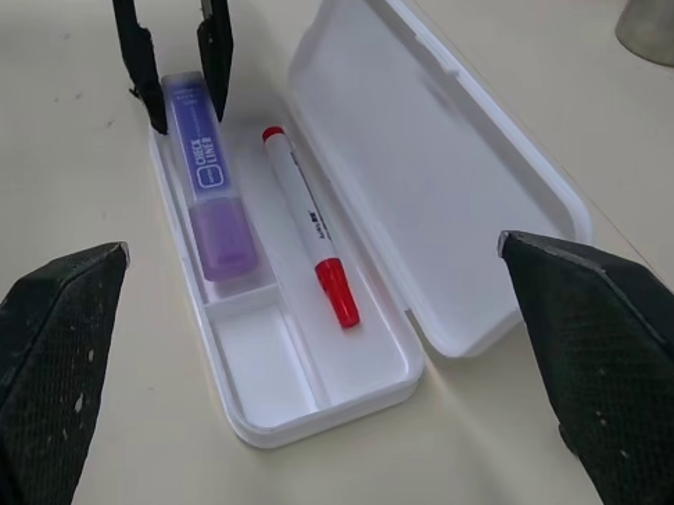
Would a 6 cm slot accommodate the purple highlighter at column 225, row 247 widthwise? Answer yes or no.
Yes
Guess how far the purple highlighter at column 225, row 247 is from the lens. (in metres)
Looks like 0.256 m.
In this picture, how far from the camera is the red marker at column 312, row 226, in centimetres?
28.0 cm or so.
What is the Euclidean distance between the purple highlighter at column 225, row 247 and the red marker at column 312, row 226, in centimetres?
About 5.0 cm, straight-line.
